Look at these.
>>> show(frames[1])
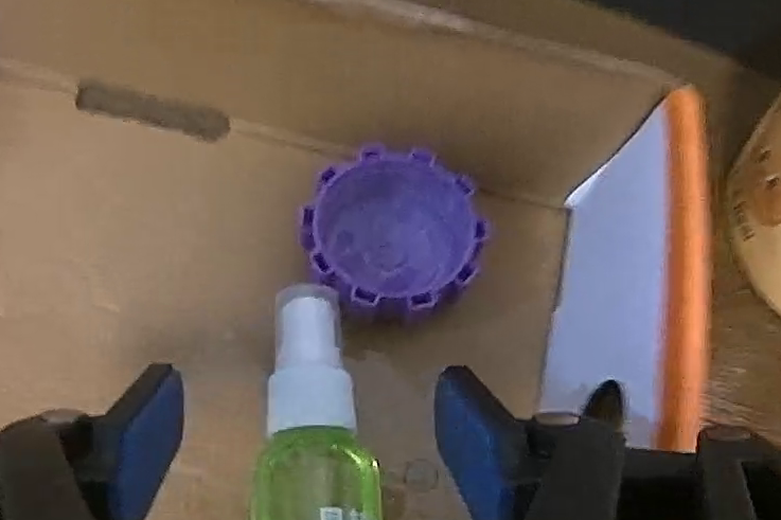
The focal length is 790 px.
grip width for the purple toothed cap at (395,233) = 5.4cm
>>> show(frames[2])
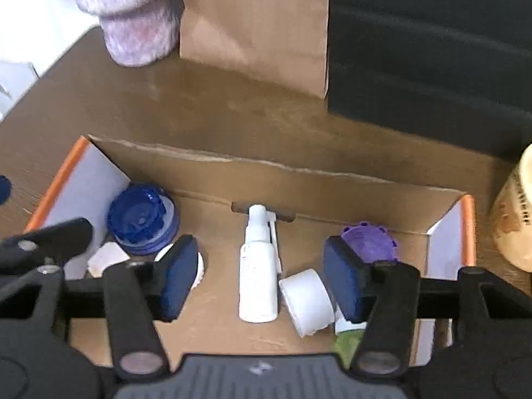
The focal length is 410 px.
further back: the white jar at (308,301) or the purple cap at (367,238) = the purple cap
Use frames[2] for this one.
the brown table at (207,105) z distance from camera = 45.4cm
